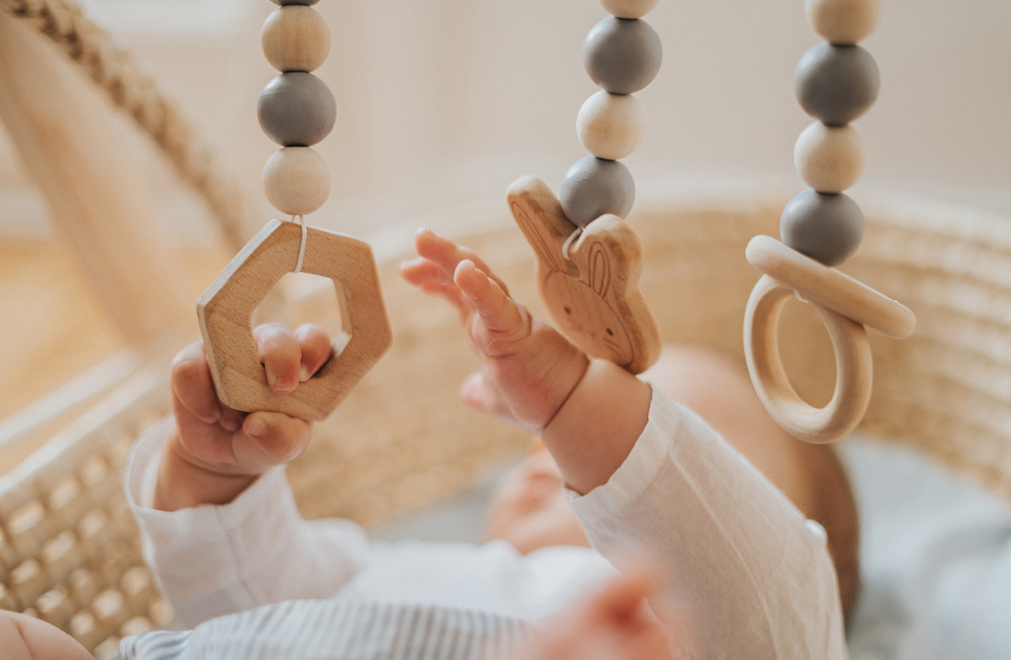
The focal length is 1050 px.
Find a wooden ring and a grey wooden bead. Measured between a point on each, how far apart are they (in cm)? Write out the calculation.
Wooden ring: at (252, 291), depth ≈ 33.1 cm
Grey wooden bead: at (822, 227), depth ≈ 30.3 cm
Offset across the image ≈ 17.2 cm
Depth offset = 33.1 − 30.3 = 2.8 cm
Distance = √(offset across the image² + depth offset²) = √(17.2² + 2.8²) = 17.4 cm
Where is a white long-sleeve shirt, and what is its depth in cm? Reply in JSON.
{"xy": [642, 506], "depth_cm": 34.5}
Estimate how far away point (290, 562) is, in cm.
44.5
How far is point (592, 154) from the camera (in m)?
0.330
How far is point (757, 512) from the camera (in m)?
0.359
